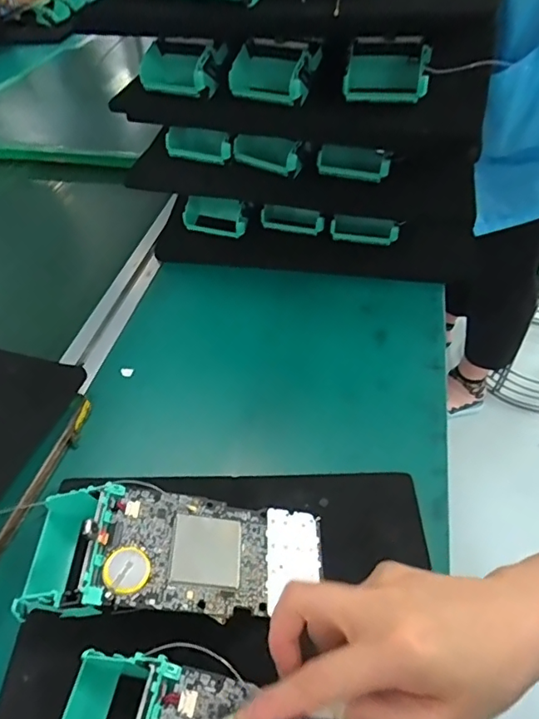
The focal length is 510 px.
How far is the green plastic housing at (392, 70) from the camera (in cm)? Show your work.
Opposite edges: (343, 76), (429, 76)
Actual span ≈ 7.2 cm
Span in pixels = 429 - 343 = 86 px
Depth = focal length × actual span / span in pixels = 510 × 7.2 / 86 = 42.7 cm
